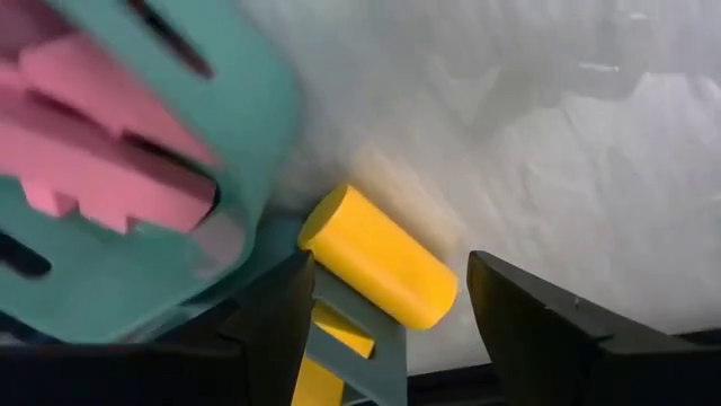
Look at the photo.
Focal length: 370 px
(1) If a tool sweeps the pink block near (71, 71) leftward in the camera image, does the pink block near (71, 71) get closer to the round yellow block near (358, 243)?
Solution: no
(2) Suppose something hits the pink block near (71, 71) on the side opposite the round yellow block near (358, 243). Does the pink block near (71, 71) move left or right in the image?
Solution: right
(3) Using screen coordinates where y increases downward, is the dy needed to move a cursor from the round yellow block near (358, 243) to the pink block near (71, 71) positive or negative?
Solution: negative
